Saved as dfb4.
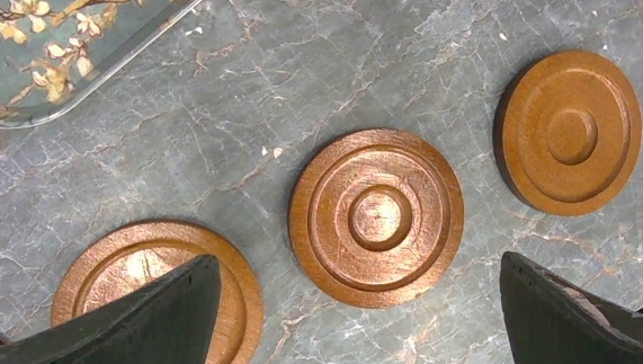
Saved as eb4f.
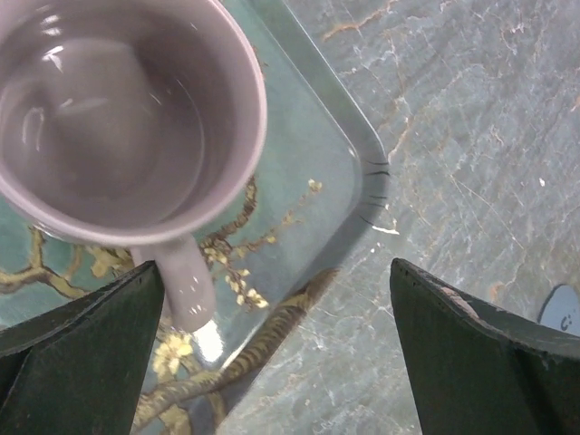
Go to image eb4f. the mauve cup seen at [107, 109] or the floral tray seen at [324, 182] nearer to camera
the mauve cup
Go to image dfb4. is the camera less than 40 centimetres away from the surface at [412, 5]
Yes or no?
yes
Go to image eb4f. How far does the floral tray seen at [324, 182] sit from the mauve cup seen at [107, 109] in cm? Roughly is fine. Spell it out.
fourteen centimetres
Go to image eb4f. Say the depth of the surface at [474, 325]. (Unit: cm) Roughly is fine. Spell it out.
nine centimetres
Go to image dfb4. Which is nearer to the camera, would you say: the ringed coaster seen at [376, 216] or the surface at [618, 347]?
the surface at [618, 347]
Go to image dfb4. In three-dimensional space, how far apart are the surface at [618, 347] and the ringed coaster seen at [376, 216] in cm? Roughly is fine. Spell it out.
twenty-two centimetres
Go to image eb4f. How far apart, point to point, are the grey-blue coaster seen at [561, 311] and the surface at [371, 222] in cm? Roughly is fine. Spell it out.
thirty centimetres
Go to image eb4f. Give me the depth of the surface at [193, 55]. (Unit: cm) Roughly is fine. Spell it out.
fifteen centimetres
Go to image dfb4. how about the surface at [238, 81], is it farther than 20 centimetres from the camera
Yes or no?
yes
